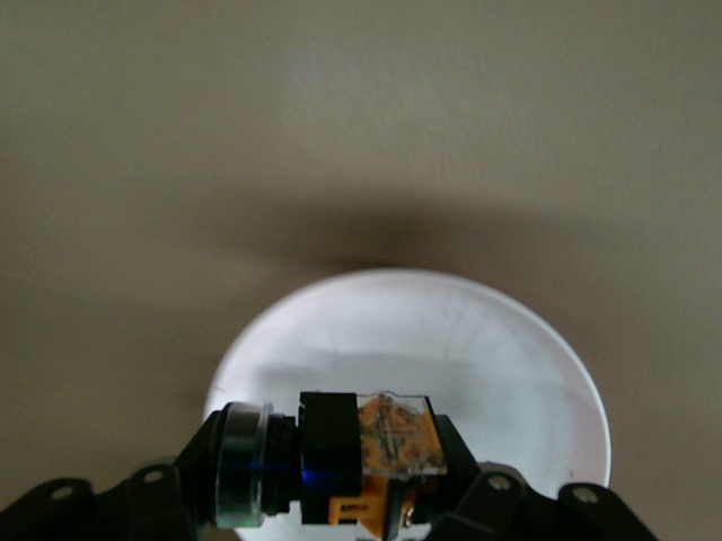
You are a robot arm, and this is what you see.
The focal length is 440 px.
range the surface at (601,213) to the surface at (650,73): 56 mm
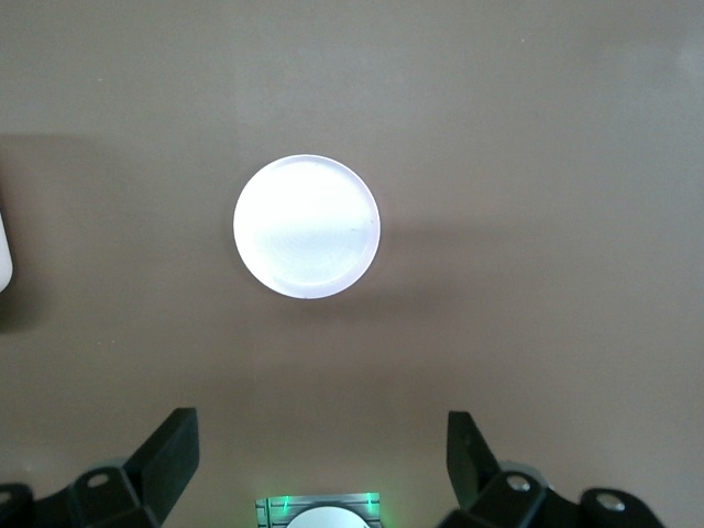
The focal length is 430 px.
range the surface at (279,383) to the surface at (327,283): 170 mm
